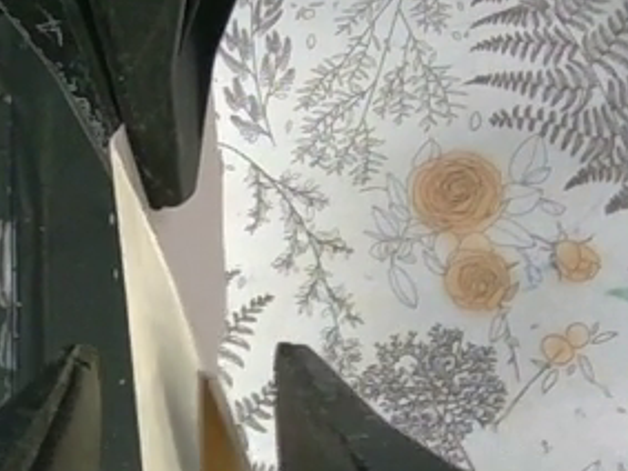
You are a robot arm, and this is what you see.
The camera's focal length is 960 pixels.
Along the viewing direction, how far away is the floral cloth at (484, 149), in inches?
Roughly 17.1 inches from the viewpoint.
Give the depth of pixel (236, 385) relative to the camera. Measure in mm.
409 millimeters or so.
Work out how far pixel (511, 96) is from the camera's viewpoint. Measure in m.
About 0.444 meters.
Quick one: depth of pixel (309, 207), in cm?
43.6 centimeters.
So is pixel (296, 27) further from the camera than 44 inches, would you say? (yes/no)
no
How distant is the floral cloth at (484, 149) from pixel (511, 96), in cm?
Straight line: 2.9 centimeters.
